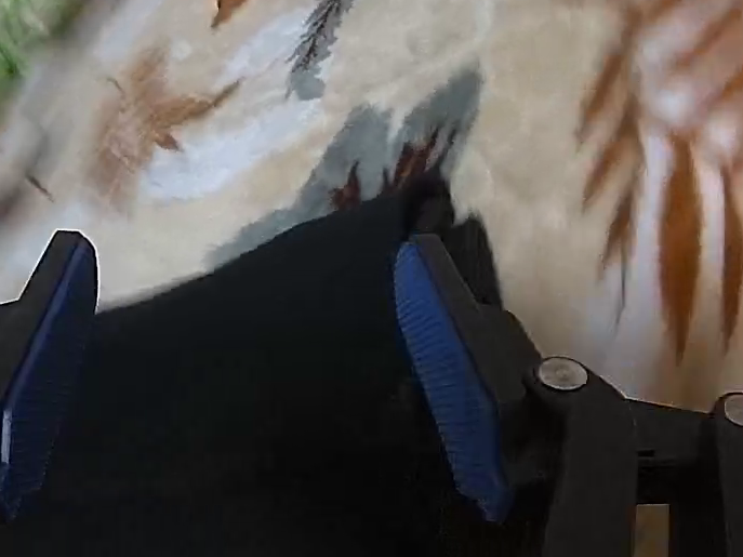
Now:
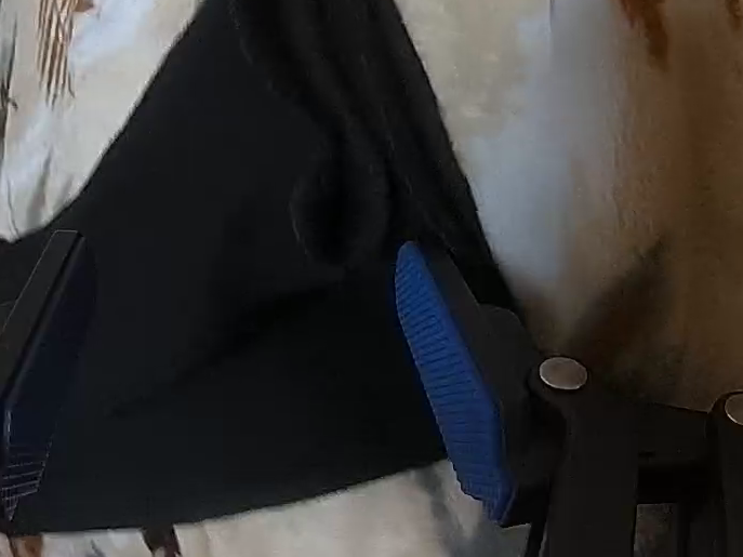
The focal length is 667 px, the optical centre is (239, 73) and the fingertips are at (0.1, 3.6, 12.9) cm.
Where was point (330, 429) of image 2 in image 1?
[349, 550]
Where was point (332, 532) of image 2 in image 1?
out of view
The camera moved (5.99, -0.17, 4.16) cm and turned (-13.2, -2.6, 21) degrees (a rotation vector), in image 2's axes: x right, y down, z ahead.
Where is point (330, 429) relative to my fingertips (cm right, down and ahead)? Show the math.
Same point in image 1: (349, 550)
Lens distortion: too large to triangulate
Depth ≈ 13.7 cm
Right of the camera ≈ 2.1 cm
Down from the camera ≈ 8.2 cm
Offset = (right, down, depth) − fingertips = (2.1, 8.2, 13.7) − (0.1, 3.6, 12.9) = (2.0, 4.6, 0.8) cm
Would closing now pinch that exact spot? no
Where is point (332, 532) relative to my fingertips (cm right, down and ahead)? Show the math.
Same point in image 1: out of view, so can't triangulate
Depth ≈ 13.7 cm
Right of the camera ≈ 2.3 cm
Down from the camera ≈ 11.5 cm
Offset = (right, down, depth) − fingertips = (2.3, 11.5, 13.7) − (0.1, 3.6, 12.9) = (2.2, 7.9, 0.8) cm
Would closing now pinch that exact spot? no
